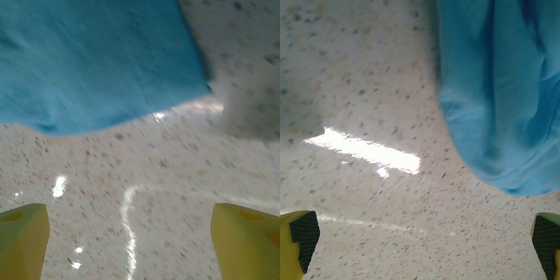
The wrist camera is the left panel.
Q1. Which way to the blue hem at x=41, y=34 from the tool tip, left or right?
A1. left

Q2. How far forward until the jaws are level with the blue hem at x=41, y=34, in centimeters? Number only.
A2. 4.3

